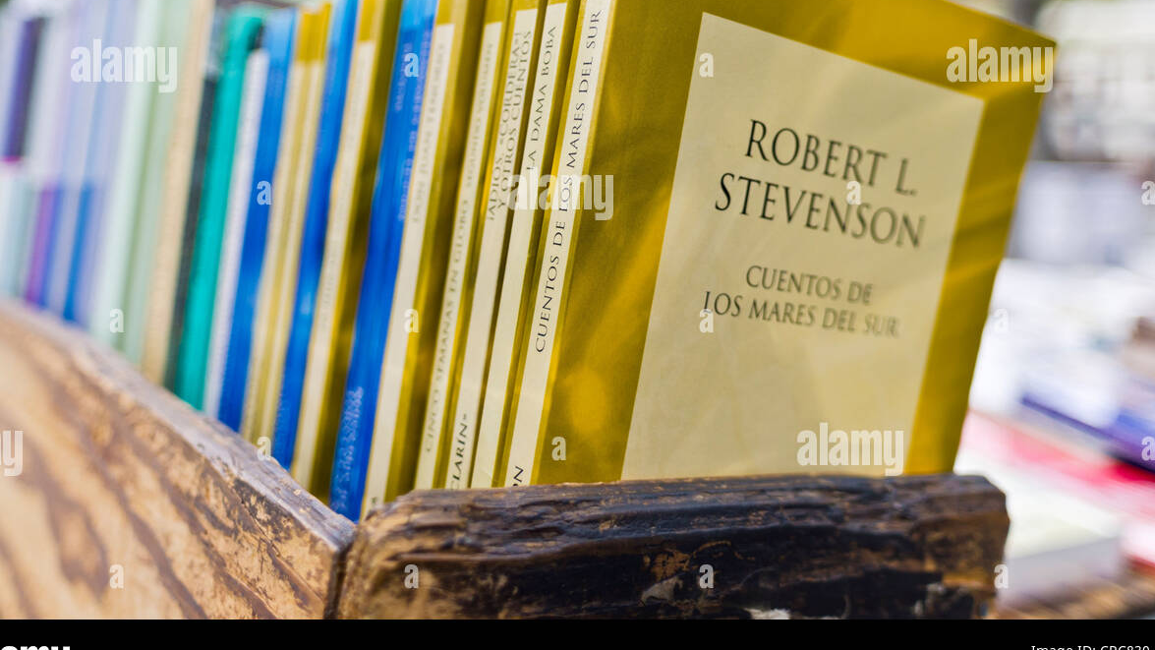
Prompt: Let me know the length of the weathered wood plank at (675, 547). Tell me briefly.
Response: Roughly 13.6cm.

